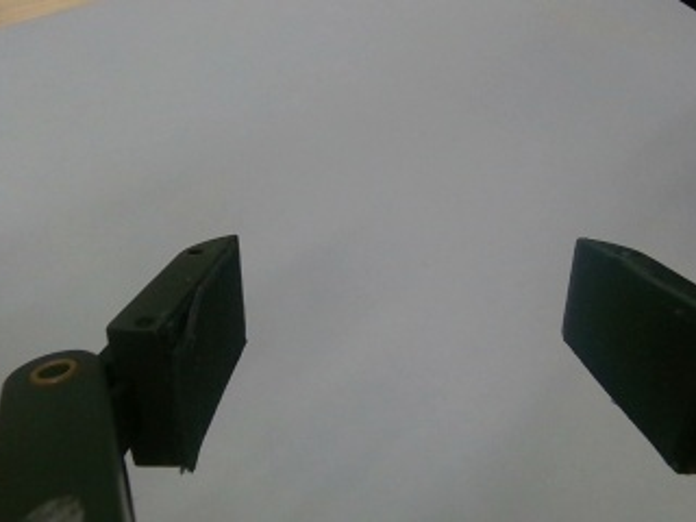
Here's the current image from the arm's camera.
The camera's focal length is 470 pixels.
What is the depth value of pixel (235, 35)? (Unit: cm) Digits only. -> 29.4
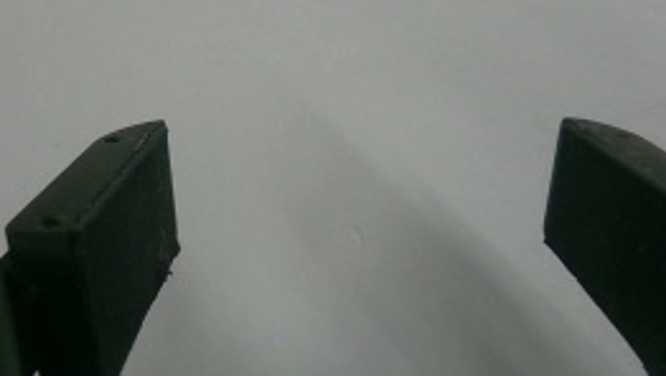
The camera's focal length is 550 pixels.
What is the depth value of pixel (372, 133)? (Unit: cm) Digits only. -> 15.0
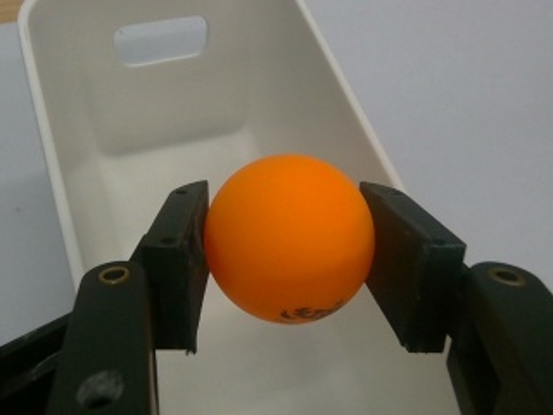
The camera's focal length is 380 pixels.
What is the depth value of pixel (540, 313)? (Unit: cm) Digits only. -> 6.4
